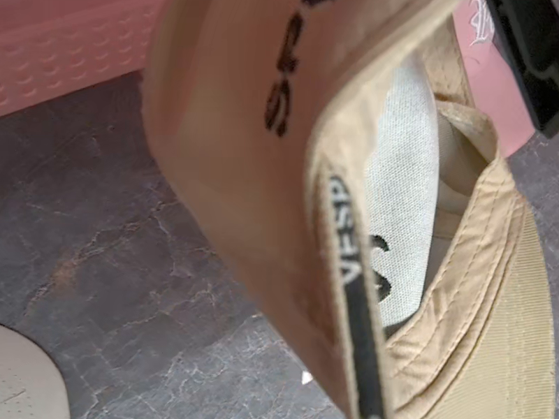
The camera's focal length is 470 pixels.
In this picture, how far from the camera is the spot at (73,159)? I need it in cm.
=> approx. 34.1 cm
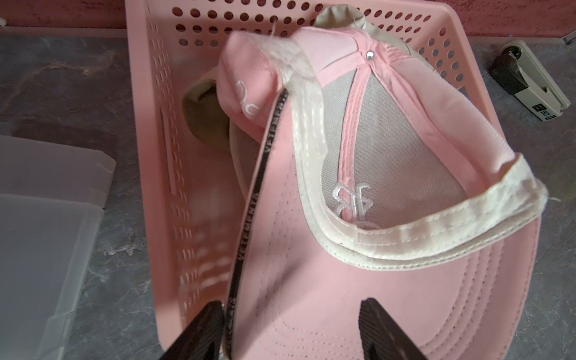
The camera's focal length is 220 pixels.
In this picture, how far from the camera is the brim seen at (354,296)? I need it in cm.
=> approx. 13.4 cm
